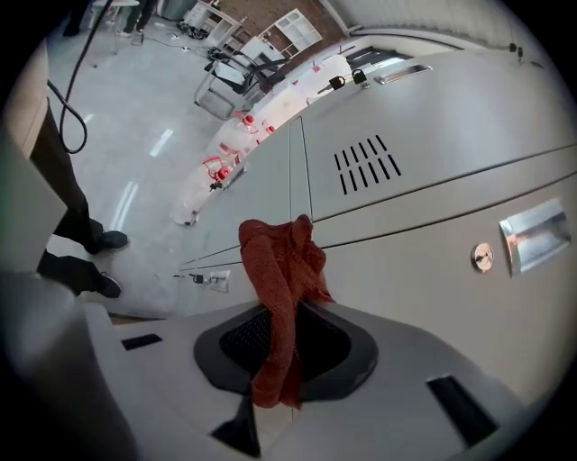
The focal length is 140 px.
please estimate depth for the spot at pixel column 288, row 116 Roughly 43.1 in.
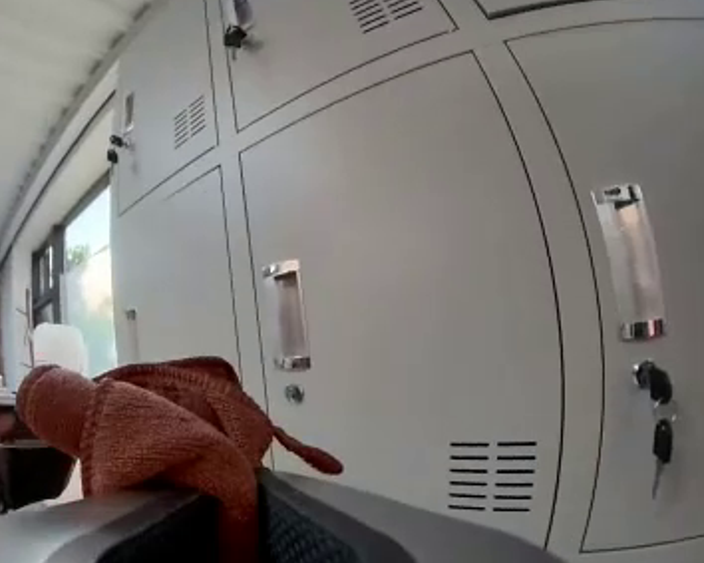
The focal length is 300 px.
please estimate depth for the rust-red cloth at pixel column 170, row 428 Roughly 3.0 in.
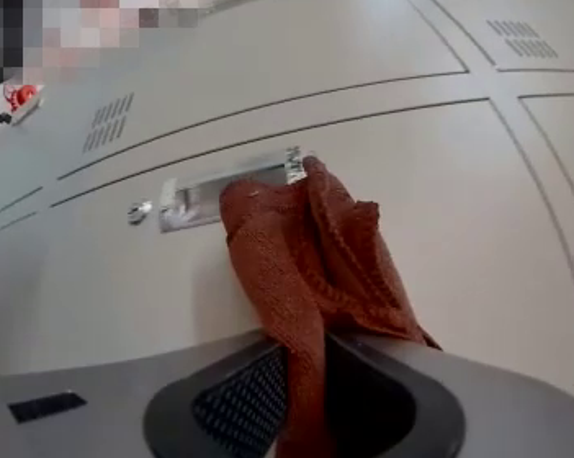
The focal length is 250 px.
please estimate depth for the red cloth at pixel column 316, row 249 Roughly 4.4 in.
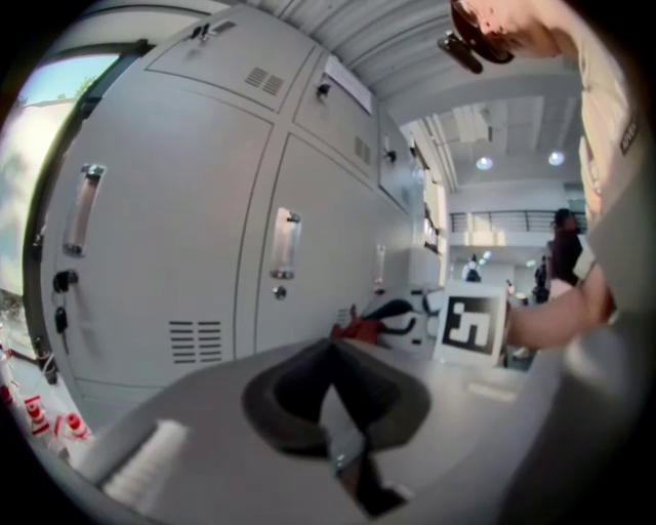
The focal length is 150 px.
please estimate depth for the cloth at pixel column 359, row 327 Roughly 8.2 in.
